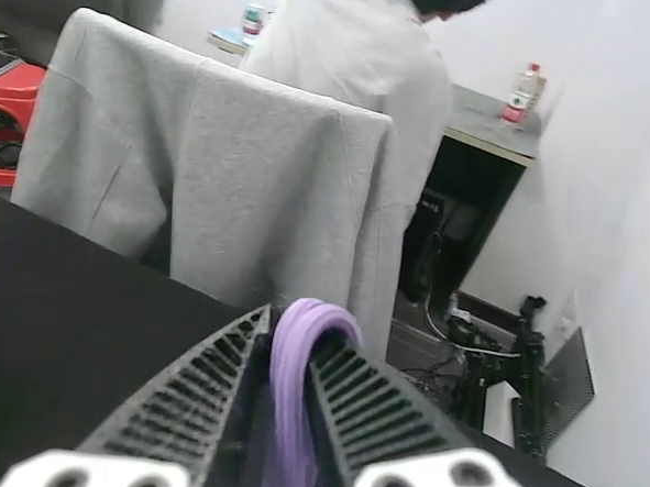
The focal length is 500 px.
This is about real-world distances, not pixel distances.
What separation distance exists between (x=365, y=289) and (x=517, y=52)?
1492mm

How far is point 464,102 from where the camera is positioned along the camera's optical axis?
1878 millimetres

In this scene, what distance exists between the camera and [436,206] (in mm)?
1854

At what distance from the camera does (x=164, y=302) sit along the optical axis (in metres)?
0.60

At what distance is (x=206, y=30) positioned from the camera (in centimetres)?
243.4

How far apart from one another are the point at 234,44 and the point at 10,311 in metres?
2.08

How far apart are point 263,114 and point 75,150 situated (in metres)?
0.32

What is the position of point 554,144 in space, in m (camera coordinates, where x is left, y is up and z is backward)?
(-0.849, 0.367, -1.862)

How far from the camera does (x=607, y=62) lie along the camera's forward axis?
5.528 ft

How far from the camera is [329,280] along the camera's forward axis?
0.78 meters

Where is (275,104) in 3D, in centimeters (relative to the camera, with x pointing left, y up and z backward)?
(6.8, 19.1, -68.0)

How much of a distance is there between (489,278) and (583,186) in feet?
1.69

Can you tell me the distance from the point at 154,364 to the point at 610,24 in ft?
6.09

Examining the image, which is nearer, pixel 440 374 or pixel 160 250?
pixel 160 250

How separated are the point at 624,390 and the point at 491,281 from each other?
94.5cm

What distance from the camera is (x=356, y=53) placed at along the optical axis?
2.625 feet

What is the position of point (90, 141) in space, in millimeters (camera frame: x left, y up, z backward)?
(363, 159, -765)

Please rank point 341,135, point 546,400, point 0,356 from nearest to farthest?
point 0,356 < point 341,135 < point 546,400

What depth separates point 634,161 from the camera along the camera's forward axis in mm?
1526

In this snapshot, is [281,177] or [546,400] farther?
[546,400]

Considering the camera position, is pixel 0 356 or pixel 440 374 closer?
pixel 0 356

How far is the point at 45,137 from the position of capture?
2.481ft

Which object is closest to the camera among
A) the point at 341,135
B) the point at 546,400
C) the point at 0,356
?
the point at 0,356
